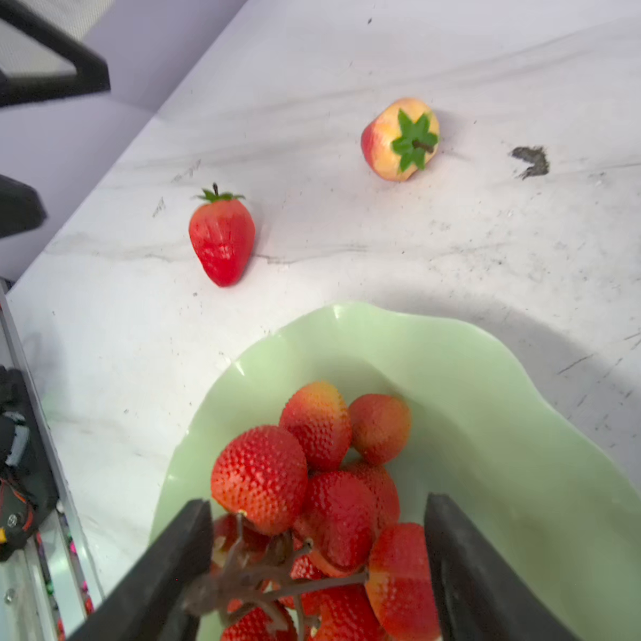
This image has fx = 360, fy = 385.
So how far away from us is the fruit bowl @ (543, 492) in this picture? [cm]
In this image, the depth of the fruit bowl @ (543, 492) is roughly 15.2 cm.
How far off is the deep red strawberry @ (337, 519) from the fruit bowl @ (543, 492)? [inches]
The distance separating the fruit bowl @ (543, 492) and the deep red strawberry @ (337, 519) is roughly 3.5 in.
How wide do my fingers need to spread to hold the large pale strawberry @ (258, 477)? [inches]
A grasp on the large pale strawberry @ (258, 477) requires a jaw opening of about 1.4 in.
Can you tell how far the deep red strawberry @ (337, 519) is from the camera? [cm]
The deep red strawberry @ (337, 519) appears at a camera distance of 13.9 cm.
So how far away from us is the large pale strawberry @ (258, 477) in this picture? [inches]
The camera is separated from the large pale strawberry @ (258, 477) by 5.2 in.
